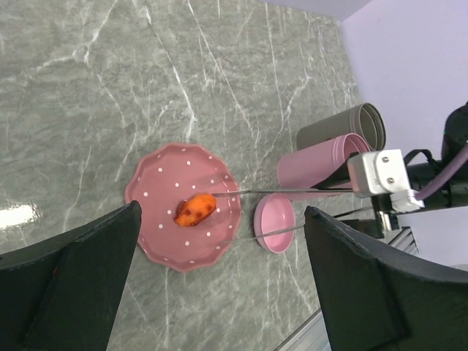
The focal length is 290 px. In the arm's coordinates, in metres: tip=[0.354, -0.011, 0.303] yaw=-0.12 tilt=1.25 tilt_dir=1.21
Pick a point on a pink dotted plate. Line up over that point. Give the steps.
Pink dotted plate: pixel (179, 171)
Going straight down, the gripper lands at: (101, 239)
Offset right in the picture ≈ 0.100 m
Offset up in the picture ≈ 0.112 m
Picture right, in the arm's axes = (cos(yaw), sin(yaw)) = (cos(-0.12), sin(-0.12)) = (0.993, -0.120)
Picture up, in the arm's axes = (-sin(yaw), cos(yaw)) = (0.120, 0.993)
Move = offset right * picture right + offset up * picture up = 0.100 * (0.993, -0.120) + 0.112 * (0.120, 0.993) = (0.113, 0.099) m
Target = tip + move = (0.354, -0.011) + (0.113, 0.099) = (0.467, 0.088) m
Distance to move = sqrt(0.113^2 + 0.099^2) = 0.150 m
Lined up to begin with (within 0.02 m)? 0.150 >= 0.02, so no
